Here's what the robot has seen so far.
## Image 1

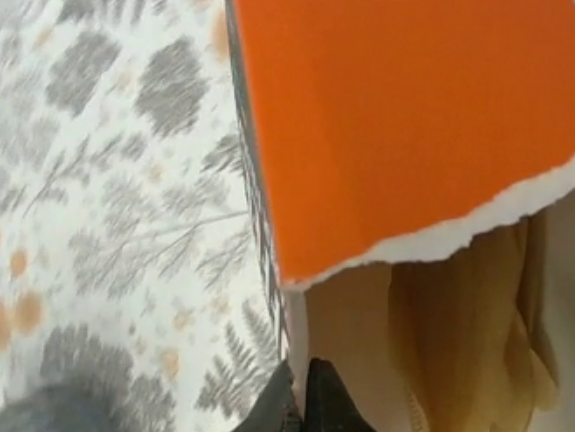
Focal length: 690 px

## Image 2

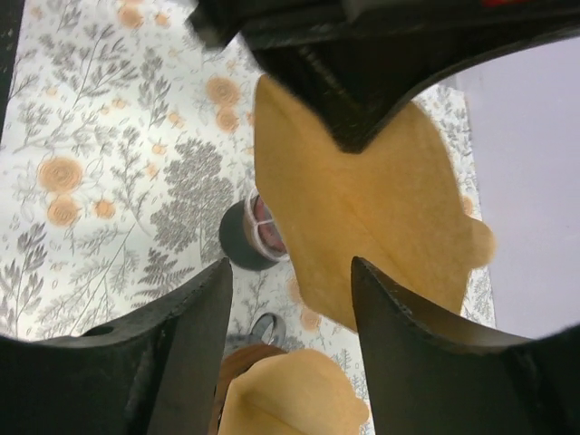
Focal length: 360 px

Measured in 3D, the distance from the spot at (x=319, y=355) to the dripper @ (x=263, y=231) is 11.3 centimetres.
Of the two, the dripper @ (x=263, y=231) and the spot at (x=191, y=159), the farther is the spot at (x=191, y=159).
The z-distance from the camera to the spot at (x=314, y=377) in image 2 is 27.8 centimetres.
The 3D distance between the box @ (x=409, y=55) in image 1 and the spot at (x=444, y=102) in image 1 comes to 1.1 centimetres.
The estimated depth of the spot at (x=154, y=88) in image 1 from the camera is 45.4 centimetres.
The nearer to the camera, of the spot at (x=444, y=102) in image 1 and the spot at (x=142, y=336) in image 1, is the spot at (x=444, y=102) in image 1.
